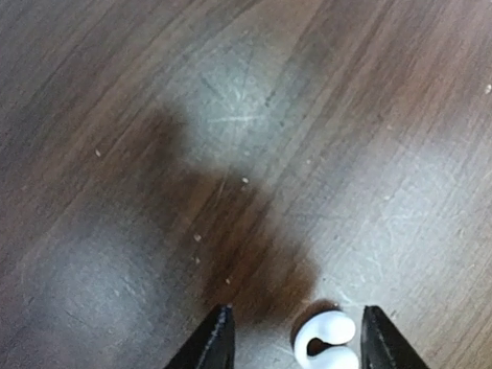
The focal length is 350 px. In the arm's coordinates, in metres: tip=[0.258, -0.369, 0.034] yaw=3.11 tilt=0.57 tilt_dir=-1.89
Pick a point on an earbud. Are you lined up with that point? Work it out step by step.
Earbud: pixel (337, 364)
Spot straight below the gripper: (285, 297)
Gap right in the picture ≈ 0.018 m
Gap up in the picture ≈ -0.027 m
Picture right, in the arm's axes = (cos(yaw), sin(yaw)) = (cos(3.11), sin(3.11)) = (-1.000, 0.032)
Picture up, in the arm's axes = (-sin(yaw), cos(yaw)) = (-0.032, -1.000)
Move = gap right × picture right + gap up × picture up = 0.018 × (-1.000, 0.032) + (-0.027) × (-0.032, -1.000) = (-0.017, 0.028) m
Goal = tip + move = (0.258, -0.369) + (-0.017, 0.028) = (0.241, -0.341) m
Distance to move = √((-0.017)² + 0.028²) = 0.033 m
Lined up (within 0.02 m)? 0.033 ≥ 0.02, so no
